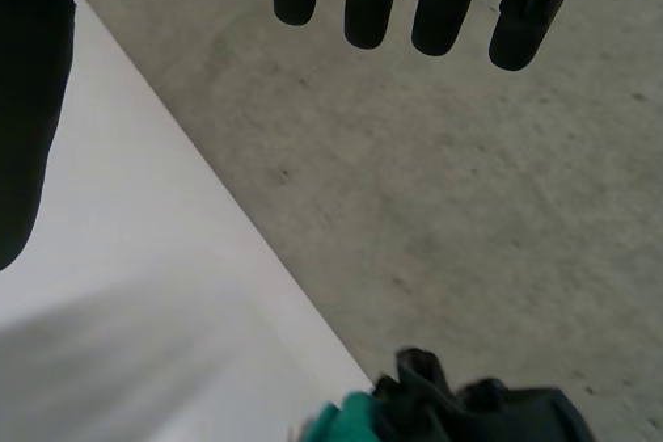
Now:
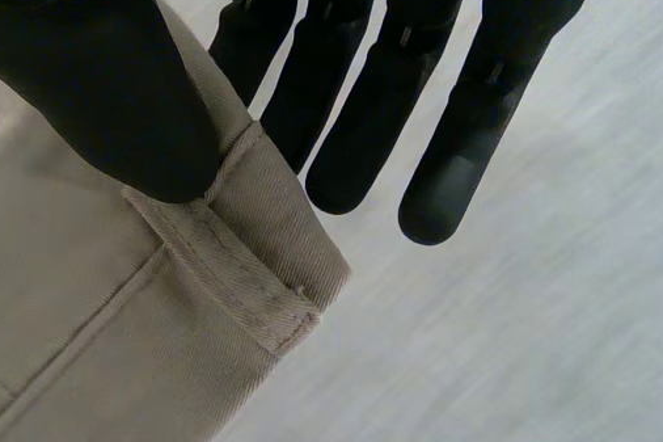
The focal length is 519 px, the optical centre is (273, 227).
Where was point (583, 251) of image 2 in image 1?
out of view
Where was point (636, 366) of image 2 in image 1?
out of view
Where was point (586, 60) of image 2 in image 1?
out of view
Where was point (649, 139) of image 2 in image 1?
out of view
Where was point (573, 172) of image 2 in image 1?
out of view
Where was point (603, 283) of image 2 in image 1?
out of view
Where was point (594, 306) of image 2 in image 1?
out of view
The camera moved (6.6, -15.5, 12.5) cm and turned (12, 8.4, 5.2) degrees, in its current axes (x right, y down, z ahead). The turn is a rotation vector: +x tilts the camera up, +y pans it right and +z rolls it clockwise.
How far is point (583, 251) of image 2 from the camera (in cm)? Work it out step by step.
In image 1: out of view, so can't triangulate
Depth ~ 51.1 cm
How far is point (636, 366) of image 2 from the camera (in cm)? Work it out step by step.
In image 1: out of view, so can't triangulate
Depth ~ 49.3 cm
